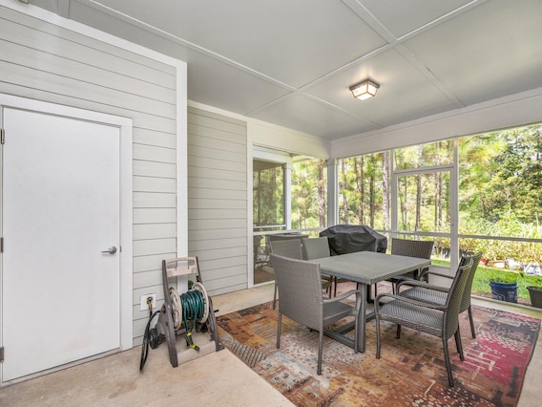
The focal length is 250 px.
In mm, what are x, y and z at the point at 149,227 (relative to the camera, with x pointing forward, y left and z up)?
(2447, 1212, -241)

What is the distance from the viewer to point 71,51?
203 cm

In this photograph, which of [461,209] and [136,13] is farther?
[461,209]

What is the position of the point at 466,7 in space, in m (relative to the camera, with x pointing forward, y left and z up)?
(2.00, -1.48, 1.50)

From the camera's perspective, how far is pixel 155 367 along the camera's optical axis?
2.07 m

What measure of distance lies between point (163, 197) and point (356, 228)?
11.0 feet

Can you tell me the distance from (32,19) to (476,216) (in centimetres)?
618

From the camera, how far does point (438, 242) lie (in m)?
4.54

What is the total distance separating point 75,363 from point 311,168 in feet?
16.6

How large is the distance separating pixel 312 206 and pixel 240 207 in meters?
2.11

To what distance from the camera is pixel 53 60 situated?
1.96 meters

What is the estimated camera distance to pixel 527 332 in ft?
9.47

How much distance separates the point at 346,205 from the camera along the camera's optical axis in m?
6.01

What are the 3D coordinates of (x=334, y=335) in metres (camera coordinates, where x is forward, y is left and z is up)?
(2.57, -0.63, -1.33)

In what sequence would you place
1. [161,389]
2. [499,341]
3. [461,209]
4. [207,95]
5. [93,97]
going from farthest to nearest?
1. [461,209]
2. [207,95]
3. [499,341]
4. [93,97]
5. [161,389]

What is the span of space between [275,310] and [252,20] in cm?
320

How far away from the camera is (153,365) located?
6.86 feet

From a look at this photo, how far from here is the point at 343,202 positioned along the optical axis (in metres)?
6.00

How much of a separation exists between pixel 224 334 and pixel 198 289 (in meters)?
0.64

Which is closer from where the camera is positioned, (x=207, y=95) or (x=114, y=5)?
(x=114, y=5)

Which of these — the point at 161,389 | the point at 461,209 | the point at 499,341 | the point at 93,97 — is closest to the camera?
the point at 161,389

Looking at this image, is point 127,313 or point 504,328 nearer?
point 127,313

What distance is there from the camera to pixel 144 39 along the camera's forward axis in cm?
232
